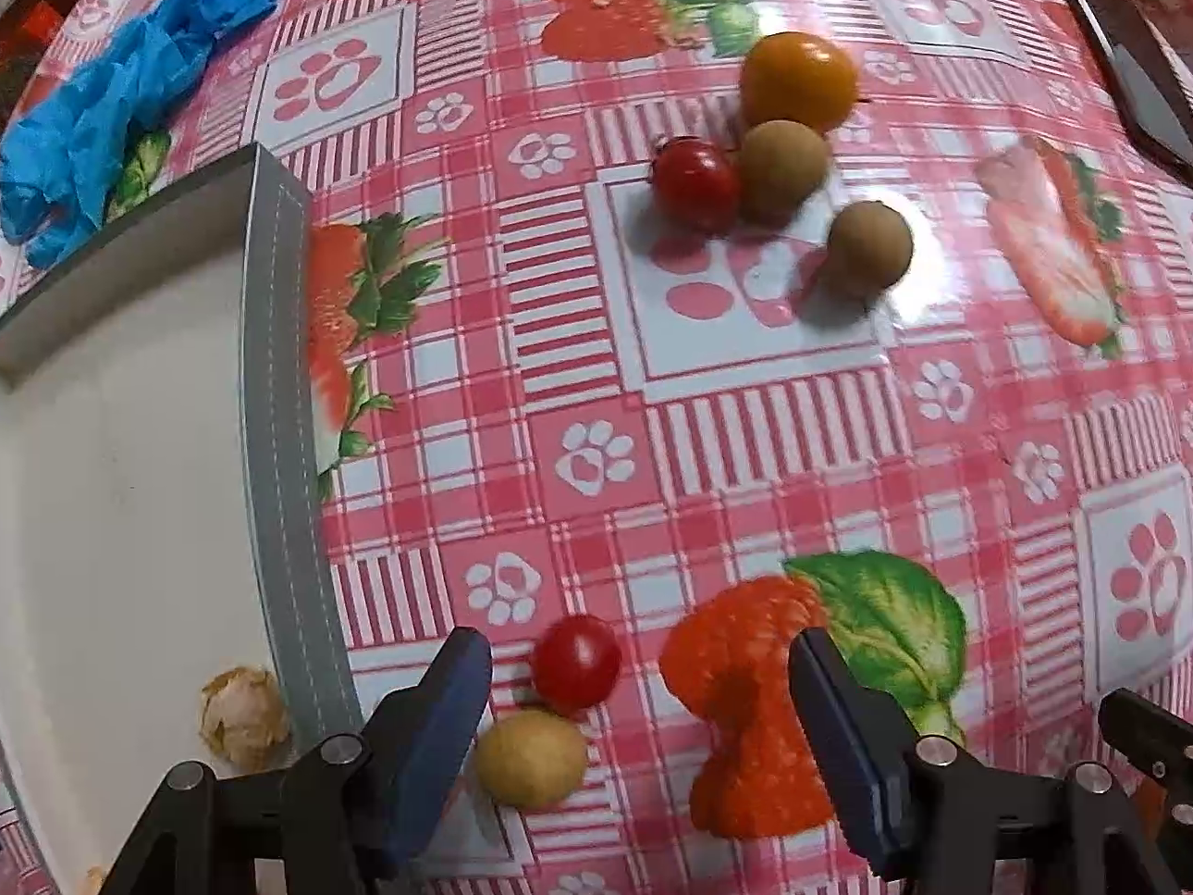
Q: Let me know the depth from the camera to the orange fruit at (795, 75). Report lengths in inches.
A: It's about 4.8 inches away.
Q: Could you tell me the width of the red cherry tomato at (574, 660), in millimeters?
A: Roughly 21 millimeters.
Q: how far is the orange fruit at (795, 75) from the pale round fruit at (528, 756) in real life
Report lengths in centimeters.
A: It's about 18.7 centimeters.
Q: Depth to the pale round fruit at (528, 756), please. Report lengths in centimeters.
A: 11.8 centimeters from the camera.
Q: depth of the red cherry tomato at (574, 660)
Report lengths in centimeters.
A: It's 12.4 centimeters away.
